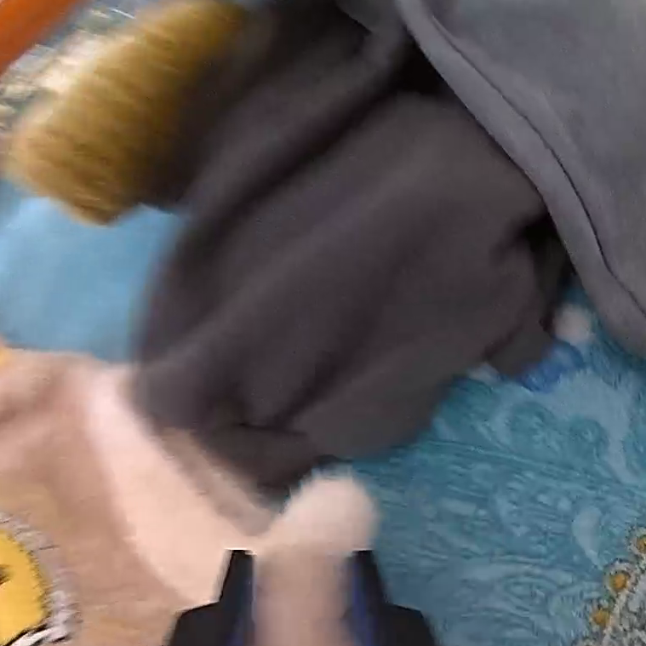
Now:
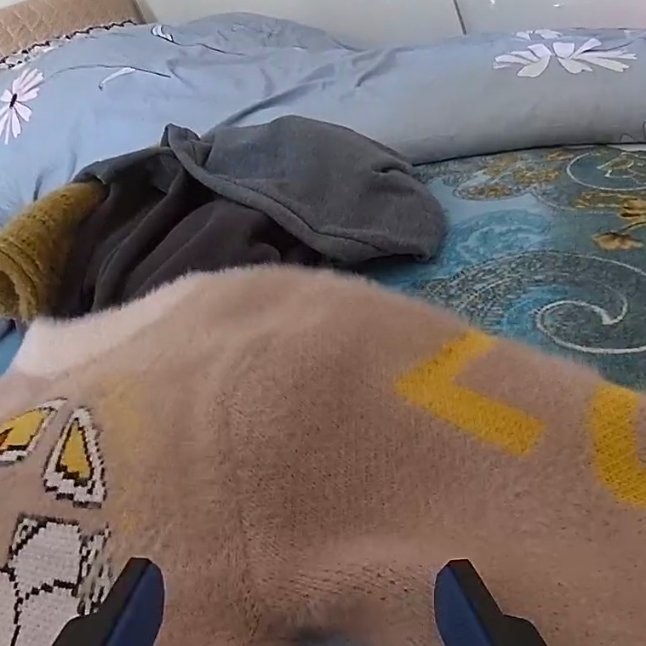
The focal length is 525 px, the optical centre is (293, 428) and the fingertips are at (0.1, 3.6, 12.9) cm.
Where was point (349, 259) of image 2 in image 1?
[628, 346]
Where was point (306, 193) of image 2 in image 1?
[612, 164]
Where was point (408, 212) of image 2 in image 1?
out of view
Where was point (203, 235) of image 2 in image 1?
[404, 194]
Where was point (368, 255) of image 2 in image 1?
out of view
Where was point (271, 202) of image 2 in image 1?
[553, 167]
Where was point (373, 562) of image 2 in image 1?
out of view
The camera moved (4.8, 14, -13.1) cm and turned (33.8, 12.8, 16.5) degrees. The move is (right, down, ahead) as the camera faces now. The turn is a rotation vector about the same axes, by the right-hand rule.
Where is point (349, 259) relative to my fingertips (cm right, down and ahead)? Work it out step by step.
In image 1: (628, 346)
Lens distortion: large, but it mostly cancels out here
With the camera's turn undone = (628, 346) rotated by (-33.8, -12.8, -16.5) degrees = (499, 586)
Disparity in y = 586 - 259 = 327 px
Pixels from centre = 586 - 428 = 158 px
Depth = (focal length * move down - pixels from centre * move ahead) / disparity = (525 * 14 - 158 * (-13.1)) / 327 = (7350 - (-2069.8)) / 327 = 9419.8 / 327 = 28.8 cm
Right of the camera ≈ 3.2 cm
Down from the camera ≈ -9.7 cm
From the fingertips = (right, down, depth) - fingertips = (3.2, -9.7, 28.8) - (0.1, 3.6, 12.9) = (3.1, -13.3, 15.9) cm
Would the fingertips close on that exact spot? no
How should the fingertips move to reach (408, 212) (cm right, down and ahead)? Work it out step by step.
In image 1: out of view, so can't triangulate
Depth ≈ 29.8 cm
Right of the camera ≈ 7.0 cm
Down from the camera ≈ -13.3 cm
From the fingertips = (right, down, depth) - fingertips = (7.0, -13.3, 29.8) - (0.1, 3.6, 12.9) = (6.9, -16.9, 16.9) cm
Would the fingertips close on that exact spot? no
